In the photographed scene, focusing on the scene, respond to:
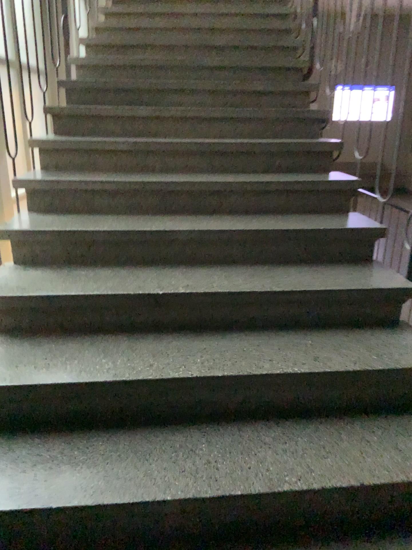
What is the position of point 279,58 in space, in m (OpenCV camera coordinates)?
(0.54, -1.53, 3.32)

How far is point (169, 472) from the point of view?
48.1 inches

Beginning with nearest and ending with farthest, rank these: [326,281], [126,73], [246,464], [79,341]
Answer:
[246,464] → [79,341] → [326,281] → [126,73]

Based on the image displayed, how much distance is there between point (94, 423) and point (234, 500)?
19.0 inches

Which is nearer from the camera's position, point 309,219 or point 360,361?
point 360,361

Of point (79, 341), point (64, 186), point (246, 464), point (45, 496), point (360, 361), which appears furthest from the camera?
point (64, 186)

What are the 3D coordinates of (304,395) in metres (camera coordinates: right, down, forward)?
(0.33, 0.41, 1.50)

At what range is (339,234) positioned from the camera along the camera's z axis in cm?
195

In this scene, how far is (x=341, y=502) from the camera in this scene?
4.17 feet

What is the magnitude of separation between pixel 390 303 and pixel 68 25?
121 inches

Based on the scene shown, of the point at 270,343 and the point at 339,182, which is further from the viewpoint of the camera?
the point at 339,182

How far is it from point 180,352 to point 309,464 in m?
0.53

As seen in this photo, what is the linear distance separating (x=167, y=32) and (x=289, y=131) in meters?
1.63

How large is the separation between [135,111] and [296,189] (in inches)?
46.9

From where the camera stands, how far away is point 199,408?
1.46 meters

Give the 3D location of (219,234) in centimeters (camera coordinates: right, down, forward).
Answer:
(6, -15, 192)

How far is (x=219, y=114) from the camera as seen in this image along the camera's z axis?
2.80m

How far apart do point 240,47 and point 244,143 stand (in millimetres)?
1389

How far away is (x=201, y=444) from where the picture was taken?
133 cm

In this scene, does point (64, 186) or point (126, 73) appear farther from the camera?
point (126, 73)

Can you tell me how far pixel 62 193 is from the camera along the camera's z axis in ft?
6.97

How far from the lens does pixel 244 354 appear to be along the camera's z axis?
60.3 inches

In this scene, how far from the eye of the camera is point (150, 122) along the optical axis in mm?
2676
